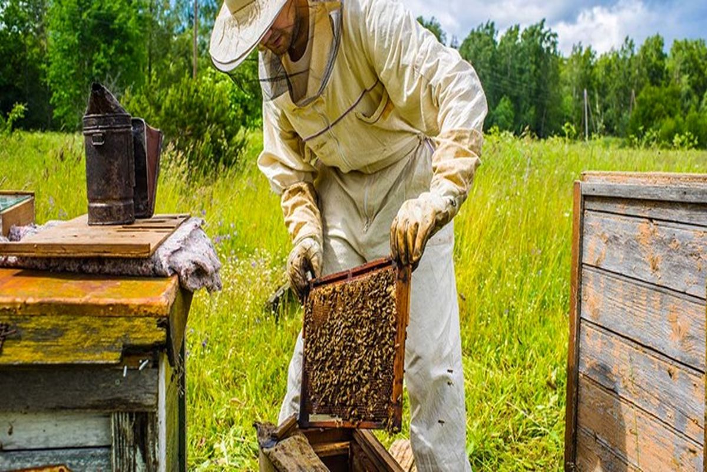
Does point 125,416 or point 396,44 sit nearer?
point 125,416

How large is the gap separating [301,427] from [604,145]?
1000 centimetres

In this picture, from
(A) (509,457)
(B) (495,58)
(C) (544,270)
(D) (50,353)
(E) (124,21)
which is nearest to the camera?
(D) (50,353)

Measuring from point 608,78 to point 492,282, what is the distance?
1986 inches

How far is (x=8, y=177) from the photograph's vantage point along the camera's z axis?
17.2 ft

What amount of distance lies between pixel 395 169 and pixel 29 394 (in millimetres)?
1390

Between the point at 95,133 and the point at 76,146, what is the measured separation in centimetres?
554

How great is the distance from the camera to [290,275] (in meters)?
2.10

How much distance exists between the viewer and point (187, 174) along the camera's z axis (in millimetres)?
5801

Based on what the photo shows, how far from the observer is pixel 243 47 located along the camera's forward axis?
1.86 metres

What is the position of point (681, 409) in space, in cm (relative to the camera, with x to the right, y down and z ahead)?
(97, 51, 181)

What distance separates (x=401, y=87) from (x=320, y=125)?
1.08ft

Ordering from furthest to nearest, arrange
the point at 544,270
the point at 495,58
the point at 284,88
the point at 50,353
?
1. the point at 495,58
2. the point at 544,270
3. the point at 284,88
4. the point at 50,353

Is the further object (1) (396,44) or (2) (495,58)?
(2) (495,58)

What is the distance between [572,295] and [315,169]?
110 centimetres

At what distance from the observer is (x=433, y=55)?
188 cm

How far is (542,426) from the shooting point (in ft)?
9.97

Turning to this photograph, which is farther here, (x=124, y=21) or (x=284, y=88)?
(x=124, y=21)

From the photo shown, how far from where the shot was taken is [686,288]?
5.90ft

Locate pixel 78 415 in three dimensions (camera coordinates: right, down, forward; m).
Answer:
(-0.56, 0.36, 1.25)

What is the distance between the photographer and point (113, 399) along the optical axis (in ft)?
4.02

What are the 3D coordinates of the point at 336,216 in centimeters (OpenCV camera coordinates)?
(-6, -7, 229)

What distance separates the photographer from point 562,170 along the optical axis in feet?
20.0
